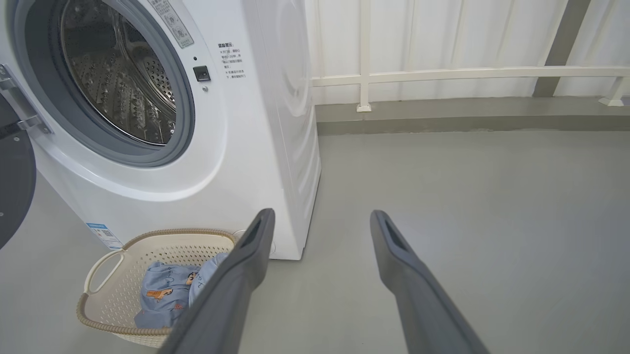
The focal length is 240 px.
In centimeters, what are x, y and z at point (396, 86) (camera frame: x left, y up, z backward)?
(-40.4, 44.5, -121.2)

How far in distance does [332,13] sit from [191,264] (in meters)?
1.042

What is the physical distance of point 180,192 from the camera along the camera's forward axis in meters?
0.508

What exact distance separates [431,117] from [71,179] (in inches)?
47.40

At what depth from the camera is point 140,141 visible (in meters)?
0.543

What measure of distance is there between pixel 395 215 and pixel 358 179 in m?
0.204

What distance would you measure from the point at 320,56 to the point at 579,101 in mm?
1174

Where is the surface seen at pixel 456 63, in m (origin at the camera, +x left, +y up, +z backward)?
(-0.598, 0.481, -1.025)

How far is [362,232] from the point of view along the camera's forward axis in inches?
25.90

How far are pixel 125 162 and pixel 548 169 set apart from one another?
1.198m

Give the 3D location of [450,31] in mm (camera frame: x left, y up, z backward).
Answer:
(-547, 587, -974)

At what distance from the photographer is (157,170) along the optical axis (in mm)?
493

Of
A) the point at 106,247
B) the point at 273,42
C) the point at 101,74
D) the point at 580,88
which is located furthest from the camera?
the point at 580,88

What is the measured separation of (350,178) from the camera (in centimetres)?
87.3

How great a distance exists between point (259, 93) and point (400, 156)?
73.2cm

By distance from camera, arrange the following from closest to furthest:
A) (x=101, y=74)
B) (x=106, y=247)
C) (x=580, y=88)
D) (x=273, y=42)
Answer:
(x=273, y=42), (x=101, y=74), (x=106, y=247), (x=580, y=88)

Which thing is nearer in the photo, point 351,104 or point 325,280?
point 325,280

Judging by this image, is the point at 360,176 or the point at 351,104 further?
the point at 351,104

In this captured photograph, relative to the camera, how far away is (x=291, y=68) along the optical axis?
0.490m

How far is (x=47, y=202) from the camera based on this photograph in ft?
3.079

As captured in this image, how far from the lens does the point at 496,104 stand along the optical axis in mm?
1089

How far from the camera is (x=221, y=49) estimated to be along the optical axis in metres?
0.322

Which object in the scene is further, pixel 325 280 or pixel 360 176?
pixel 360 176
